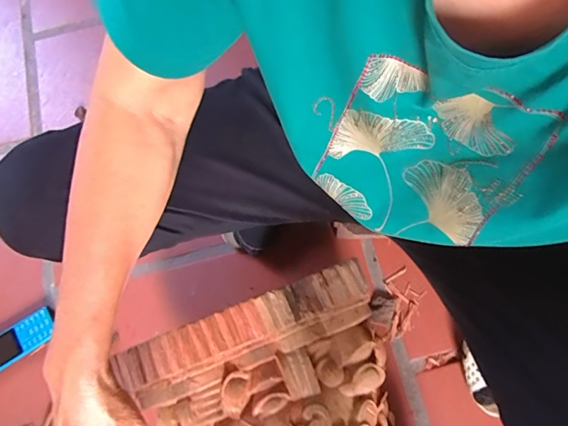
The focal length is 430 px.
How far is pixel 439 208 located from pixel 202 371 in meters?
0.299

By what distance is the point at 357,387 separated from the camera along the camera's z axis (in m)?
0.448

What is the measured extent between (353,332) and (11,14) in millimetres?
928

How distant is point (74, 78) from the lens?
0.836 metres

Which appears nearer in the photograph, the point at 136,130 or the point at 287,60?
the point at 287,60

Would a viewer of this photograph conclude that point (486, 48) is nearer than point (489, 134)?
Yes

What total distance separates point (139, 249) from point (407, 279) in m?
0.440

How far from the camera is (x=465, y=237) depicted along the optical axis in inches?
11.41

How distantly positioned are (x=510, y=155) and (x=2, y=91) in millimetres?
907

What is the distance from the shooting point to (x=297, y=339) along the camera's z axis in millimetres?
453

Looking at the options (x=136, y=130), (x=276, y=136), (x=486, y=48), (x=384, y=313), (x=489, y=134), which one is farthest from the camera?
(x=384, y=313)

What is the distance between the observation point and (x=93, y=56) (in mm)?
853

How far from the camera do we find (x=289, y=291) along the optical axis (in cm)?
46.4

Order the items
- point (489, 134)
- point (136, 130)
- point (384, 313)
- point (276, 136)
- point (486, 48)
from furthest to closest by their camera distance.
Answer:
point (384, 313) → point (276, 136) → point (136, 130) → point (489, 134) → point (486, 48)

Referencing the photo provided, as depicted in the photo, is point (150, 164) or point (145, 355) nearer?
point (150, 164)

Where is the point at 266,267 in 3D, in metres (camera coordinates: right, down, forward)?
(-0.028, 0.087, 0.685)

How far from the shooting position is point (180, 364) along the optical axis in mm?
445

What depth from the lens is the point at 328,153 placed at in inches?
13.03

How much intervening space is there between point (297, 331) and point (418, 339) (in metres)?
0.267

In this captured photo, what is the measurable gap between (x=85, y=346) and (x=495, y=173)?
1.010 feet

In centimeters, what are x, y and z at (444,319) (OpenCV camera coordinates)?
(24.4, 16.2, 63.8)

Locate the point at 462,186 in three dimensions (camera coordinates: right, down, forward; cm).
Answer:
(11.9, -1.7, 28.0)

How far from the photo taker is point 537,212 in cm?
23.5
